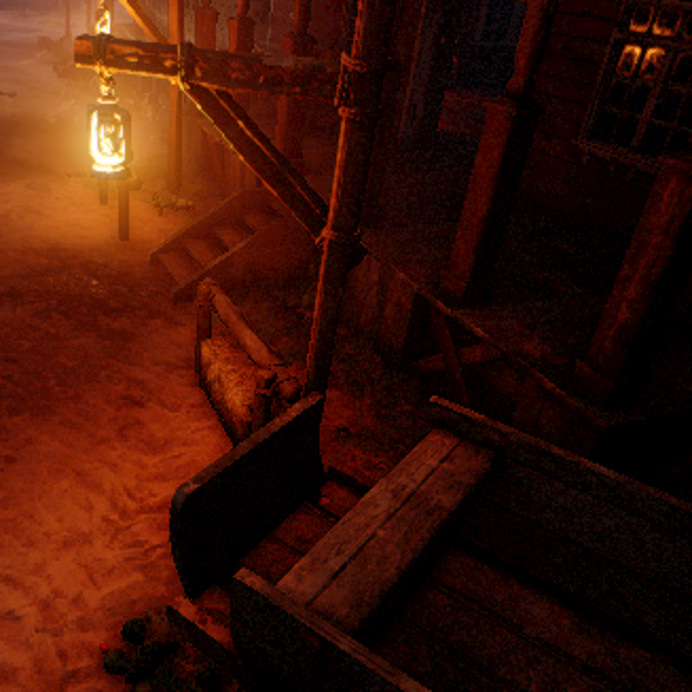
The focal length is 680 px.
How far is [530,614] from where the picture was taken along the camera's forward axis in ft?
10.9

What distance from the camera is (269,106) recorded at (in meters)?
13.1

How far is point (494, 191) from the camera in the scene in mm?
5881

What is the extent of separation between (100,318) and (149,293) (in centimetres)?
84

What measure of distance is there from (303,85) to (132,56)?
0.94 metres

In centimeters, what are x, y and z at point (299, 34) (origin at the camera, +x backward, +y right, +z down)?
(-856, -63, -379)

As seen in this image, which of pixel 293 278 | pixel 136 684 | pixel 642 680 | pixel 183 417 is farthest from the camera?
pixel 293 278

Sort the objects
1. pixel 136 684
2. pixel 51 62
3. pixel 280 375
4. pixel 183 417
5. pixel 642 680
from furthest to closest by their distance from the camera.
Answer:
pixel 51 62 → pixel 183 417 → pixel 280 375 → pixel 136 684 → pixel 642 680

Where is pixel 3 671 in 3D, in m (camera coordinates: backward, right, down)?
(-3.47, -1.94, 1.85)

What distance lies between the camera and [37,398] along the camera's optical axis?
5731mm

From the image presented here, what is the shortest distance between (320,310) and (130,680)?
2.24 m

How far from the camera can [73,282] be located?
25.8 feet

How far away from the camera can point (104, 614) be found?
393cm

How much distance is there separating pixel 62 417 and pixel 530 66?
4664 mm

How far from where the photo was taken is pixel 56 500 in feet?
15.4

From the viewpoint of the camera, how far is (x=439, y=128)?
13166 millimetres

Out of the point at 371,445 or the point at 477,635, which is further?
the point at 371,445

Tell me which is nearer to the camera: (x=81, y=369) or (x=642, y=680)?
(x=642, y=680)

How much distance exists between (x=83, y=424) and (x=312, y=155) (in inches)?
243

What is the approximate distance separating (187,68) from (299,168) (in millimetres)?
5962

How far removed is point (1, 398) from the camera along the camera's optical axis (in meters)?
5.65

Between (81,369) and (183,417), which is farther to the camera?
(81,369)

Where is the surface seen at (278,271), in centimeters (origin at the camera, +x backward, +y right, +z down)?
(-822, -86, -88)
